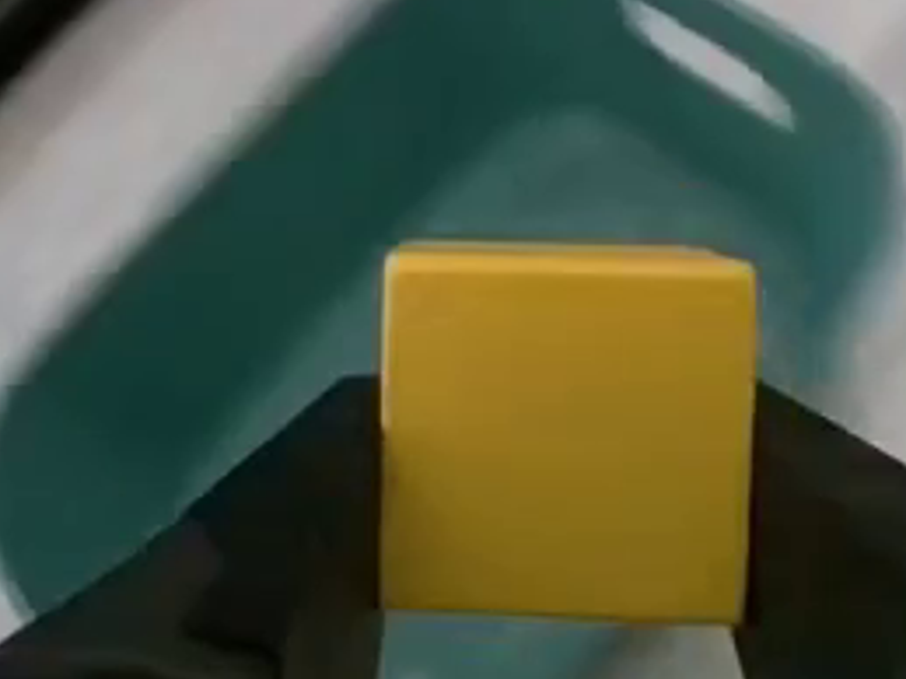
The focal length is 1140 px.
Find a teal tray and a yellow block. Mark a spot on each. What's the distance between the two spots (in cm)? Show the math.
Teal tray: pixel (557, 96), depth ≈ 25.0 cm
Yellow block: pixel (564, 351), depth ≈ 9.0 cm
Gap across the image ≈ 4.6 cm
Depth gap = 25.0 − 9.0 = 16.0 cm
Straight-line distance = √(gap across the image² + depth gap²) = √(4.6² + 16.0²) = 16.6 cm
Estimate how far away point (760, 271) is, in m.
0.233
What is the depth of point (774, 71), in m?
0.193
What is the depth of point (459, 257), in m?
0.093
